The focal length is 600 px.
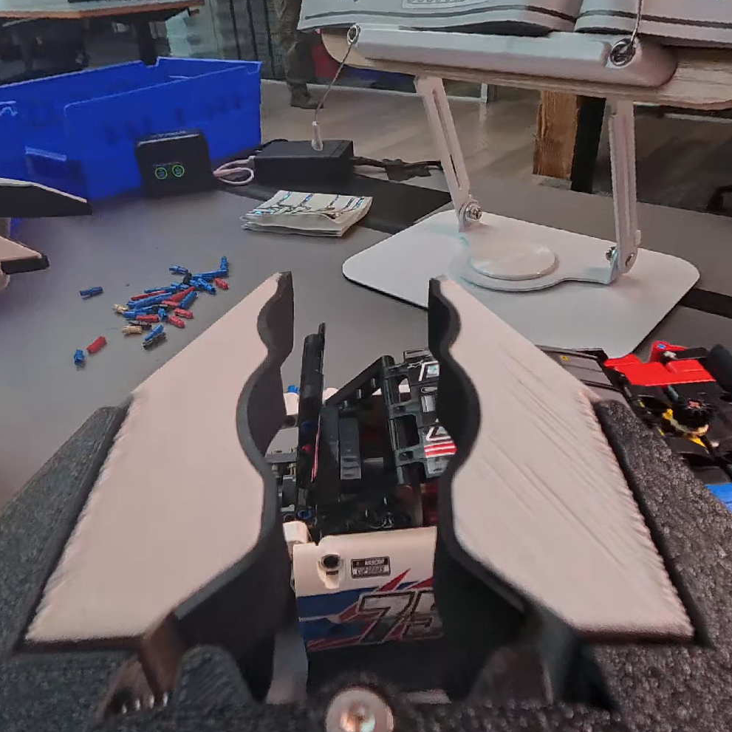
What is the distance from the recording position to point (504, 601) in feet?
0.22

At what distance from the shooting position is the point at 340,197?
0.57m

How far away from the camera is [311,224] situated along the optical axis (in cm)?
52.5

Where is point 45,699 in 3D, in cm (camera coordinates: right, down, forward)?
(-3.1, 3.2, 5.8)

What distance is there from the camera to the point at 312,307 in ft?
1.38

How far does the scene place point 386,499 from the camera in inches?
7.79

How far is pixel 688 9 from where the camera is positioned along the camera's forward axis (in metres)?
0.24

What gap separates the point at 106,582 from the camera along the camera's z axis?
0.07 metres

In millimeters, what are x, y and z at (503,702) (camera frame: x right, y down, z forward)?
(13, 32, 58)

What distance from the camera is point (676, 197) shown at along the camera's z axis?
2380 millimetres

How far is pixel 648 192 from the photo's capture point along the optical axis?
244.9cm

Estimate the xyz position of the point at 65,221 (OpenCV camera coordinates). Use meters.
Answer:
(-0.306, -0.147, 0.598)
